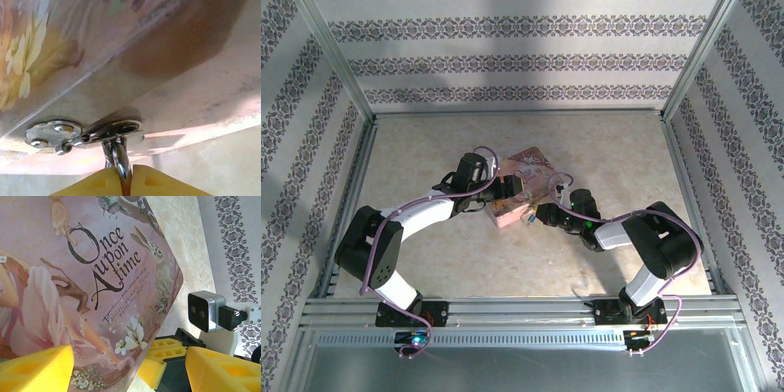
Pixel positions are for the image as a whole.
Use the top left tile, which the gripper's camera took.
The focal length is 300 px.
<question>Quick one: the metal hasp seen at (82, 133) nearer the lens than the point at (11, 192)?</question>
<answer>yes</answer>
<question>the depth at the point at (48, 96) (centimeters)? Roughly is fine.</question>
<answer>7 centimeters</answer>
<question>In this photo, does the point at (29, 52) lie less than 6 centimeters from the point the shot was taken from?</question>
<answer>no</answer>
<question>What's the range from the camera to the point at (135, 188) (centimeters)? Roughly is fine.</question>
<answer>8 centimeters</answer>
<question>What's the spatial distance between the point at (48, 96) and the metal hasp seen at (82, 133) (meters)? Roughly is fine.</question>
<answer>0.02 meters</answer>
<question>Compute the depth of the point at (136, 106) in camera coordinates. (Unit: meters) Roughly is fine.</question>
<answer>0.07 meters</answer>
